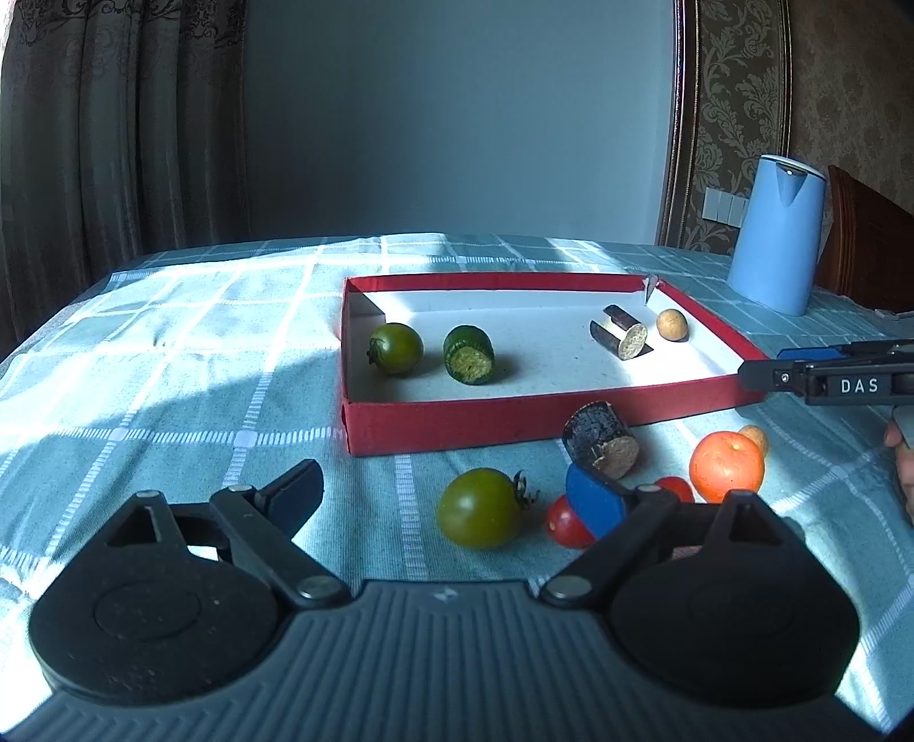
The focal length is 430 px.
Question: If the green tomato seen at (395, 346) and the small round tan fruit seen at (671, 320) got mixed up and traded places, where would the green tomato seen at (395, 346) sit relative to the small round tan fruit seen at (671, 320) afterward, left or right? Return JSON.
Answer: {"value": "right"}

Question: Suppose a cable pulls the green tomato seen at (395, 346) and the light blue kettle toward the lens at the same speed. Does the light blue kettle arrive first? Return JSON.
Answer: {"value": "no"}

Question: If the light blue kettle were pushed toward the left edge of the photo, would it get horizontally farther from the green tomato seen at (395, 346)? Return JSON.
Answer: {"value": "no"}

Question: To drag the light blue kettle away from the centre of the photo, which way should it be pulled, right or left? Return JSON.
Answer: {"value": "right"}

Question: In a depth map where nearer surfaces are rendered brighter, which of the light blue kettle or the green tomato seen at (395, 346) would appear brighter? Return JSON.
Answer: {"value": "the green tomato"}

